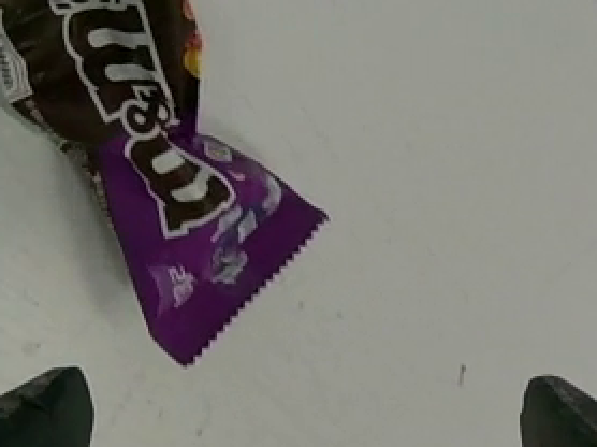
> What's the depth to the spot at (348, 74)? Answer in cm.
28.9 centimetres.
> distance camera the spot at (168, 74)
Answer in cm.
20.9 centimetres.
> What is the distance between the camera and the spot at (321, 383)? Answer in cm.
30.6 centimetres.
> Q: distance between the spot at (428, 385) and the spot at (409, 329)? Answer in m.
0.032 metres.
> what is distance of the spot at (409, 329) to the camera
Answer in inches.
13.2 inches.
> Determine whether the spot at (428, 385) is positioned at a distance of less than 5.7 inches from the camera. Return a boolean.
False
